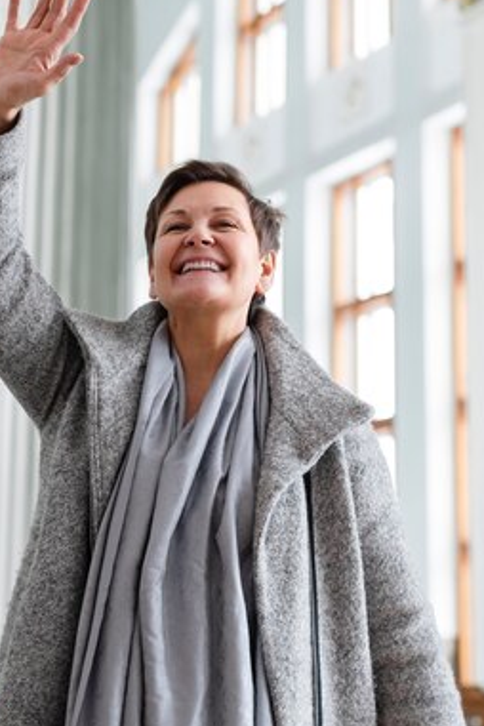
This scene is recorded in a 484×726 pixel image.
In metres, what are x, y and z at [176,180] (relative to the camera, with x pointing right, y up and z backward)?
(-0.10, 0.28, -2.33)

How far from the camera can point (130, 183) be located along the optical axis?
311 inches

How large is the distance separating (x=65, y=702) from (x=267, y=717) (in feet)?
0.91

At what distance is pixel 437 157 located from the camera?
12.9 meters

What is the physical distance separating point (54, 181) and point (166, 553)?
5800 millimetres

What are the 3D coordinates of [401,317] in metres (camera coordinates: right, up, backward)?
(1.36, 0.39, -13.20)

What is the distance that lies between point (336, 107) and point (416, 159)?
1650 millimetres

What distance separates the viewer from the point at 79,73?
781 centimetres

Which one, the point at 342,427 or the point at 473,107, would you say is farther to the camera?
the point at 473,107

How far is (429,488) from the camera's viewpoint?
12500 mm

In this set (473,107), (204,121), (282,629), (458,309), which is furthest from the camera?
(204,121)

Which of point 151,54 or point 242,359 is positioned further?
point 151,54

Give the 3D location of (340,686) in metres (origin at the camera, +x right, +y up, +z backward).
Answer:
(0.14, -0.46, -2.20)

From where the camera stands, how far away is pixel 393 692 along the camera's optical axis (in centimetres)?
227

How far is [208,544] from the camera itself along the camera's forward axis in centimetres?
214

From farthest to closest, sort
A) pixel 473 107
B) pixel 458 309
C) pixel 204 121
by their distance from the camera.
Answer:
1. pixel 204 121
2. pixel 458 309
3. pixel 473 107

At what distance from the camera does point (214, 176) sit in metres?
2.33

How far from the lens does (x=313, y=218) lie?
14703 millimetres

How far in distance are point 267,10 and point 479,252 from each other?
7.60 m

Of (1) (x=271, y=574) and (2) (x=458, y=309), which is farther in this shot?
(2) (x=458, y=309)

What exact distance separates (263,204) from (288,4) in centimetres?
1346

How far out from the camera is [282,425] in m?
2.22

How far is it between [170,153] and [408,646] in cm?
1689
